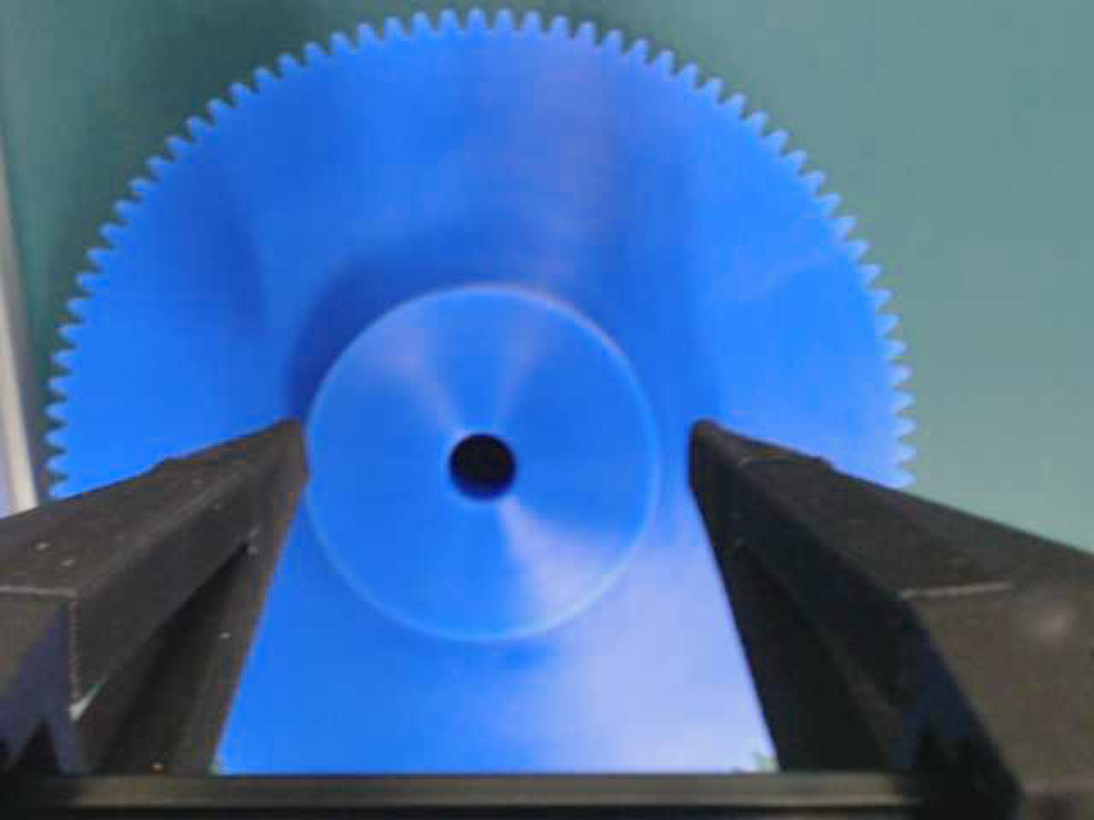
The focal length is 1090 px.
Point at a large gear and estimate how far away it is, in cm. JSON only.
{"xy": [479, 306], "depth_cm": 19.5}
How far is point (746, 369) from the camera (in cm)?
20.0
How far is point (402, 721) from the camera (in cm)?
20.4
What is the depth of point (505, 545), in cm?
19.7
